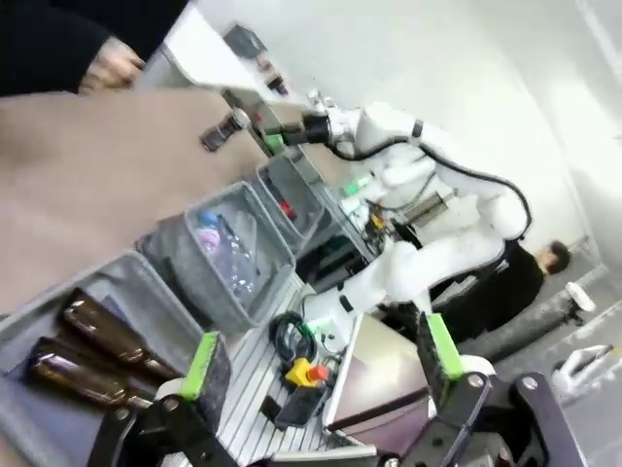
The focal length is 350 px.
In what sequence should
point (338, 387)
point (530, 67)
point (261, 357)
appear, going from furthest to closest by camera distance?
1. point (530, 67)
2. point (338, 387)
3. point (261, 357)

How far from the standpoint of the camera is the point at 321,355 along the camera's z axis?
3.394ft

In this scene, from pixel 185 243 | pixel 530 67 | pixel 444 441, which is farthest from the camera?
pixel 530 67

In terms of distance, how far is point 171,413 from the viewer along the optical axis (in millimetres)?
88

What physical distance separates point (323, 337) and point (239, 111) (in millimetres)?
697

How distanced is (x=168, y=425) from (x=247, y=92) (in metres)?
1.880

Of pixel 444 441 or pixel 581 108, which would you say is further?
pixel 581 108

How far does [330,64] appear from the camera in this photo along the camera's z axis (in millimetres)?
3283

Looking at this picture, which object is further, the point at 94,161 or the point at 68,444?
the point at 94,161

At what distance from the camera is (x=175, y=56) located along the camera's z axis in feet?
3.327

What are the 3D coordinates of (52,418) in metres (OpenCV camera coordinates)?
(-0.282, 0.197, 0.274)

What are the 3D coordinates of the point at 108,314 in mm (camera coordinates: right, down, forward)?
(-248, 93, 377)

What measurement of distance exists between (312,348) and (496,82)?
11.010ft

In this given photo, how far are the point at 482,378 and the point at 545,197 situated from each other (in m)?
4.182

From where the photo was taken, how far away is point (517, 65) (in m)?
2.870

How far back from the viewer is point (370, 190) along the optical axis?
2175 mm

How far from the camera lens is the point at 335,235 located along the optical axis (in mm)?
2300

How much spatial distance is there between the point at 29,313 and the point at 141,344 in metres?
0.155

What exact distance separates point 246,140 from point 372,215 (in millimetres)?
1420

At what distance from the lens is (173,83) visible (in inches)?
43.08

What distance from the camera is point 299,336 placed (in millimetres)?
1001

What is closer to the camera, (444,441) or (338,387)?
(444,441)

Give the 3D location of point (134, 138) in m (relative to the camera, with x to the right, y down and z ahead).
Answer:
(-0.367, -0.208, 0.651)
